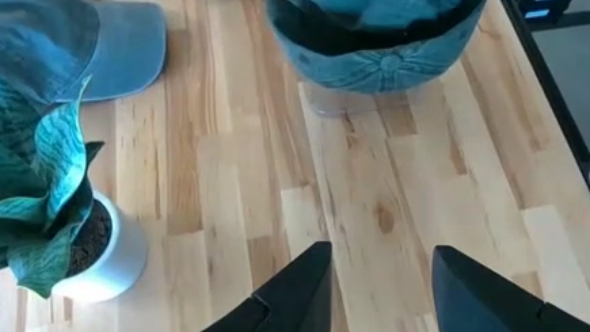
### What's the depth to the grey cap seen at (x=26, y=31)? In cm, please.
Looks like 51.9 centimetres.

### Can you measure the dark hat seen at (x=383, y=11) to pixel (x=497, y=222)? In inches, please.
The distance is about 10.7 inches.

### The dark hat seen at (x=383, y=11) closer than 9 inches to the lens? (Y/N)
N

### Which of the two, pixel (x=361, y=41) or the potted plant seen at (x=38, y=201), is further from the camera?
Pixel (x=361, y=41), I'd say.

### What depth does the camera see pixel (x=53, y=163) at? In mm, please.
I'd say 337 millimetres.

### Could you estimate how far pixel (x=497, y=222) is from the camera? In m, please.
That's 0.471 metres.

